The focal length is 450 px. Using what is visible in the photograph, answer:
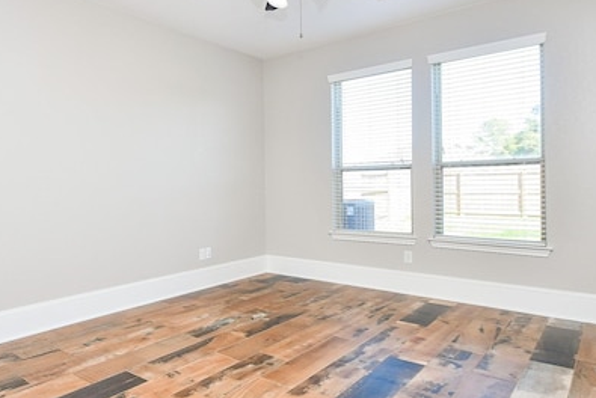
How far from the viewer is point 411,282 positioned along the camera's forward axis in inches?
194

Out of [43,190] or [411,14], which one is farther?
[411,14]

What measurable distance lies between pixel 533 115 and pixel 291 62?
2716mm

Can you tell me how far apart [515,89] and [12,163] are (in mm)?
4344

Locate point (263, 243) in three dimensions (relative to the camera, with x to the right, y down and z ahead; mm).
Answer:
(-482, 578, 5937)

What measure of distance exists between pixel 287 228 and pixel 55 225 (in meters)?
2.97

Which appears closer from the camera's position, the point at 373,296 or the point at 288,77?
the point at 373,296

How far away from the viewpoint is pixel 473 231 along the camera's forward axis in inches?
182

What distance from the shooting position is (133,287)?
4176mm

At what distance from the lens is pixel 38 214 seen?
3388 mm

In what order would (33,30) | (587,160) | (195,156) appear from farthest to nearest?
(195,156) → (587,160) → (33,30)

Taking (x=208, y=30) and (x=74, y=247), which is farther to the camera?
(x=208, y=30)

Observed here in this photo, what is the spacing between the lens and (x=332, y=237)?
5.46 m

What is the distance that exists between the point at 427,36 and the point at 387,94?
684mm

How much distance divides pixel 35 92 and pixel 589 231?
15.3 ft

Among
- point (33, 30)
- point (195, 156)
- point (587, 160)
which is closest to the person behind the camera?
point (33, 30)

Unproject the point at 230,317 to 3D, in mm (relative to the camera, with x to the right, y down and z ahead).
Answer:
(-611, 1033, 3947)

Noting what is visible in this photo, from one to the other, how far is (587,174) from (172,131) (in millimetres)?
3729

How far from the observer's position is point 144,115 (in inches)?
168

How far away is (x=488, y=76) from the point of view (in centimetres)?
448

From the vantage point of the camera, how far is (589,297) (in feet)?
13.6

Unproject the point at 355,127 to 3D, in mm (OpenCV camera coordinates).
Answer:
(626, -830, 5320)

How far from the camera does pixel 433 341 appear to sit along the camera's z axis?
3543mm
